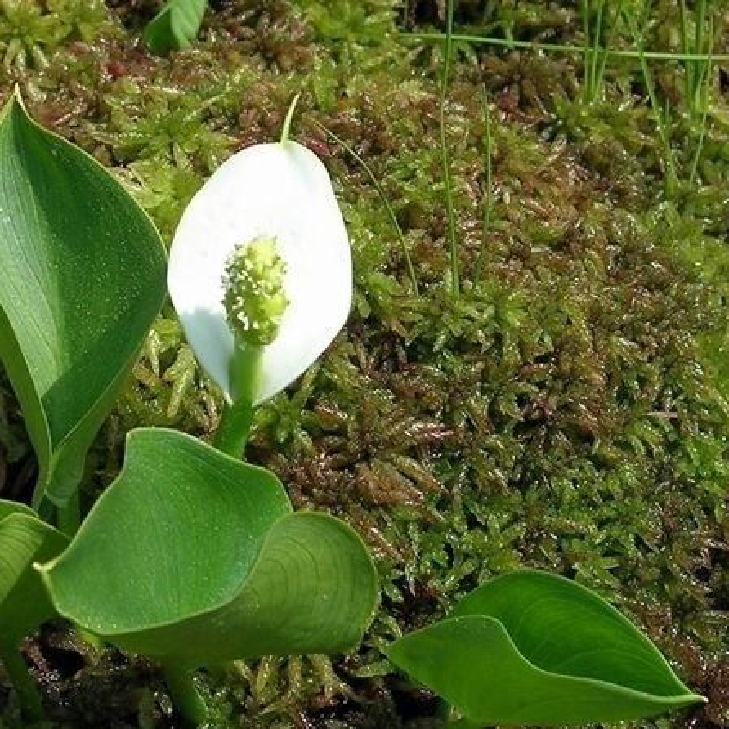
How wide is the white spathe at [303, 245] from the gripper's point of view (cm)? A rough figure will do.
around 4cm
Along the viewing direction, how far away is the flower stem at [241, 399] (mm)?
around 400mm
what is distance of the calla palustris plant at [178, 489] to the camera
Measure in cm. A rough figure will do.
around 36cm
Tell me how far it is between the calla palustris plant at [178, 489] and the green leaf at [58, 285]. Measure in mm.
around 65mm
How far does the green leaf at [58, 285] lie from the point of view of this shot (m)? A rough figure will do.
around 0.41m
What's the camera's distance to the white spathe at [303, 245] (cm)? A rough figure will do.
around 41cm
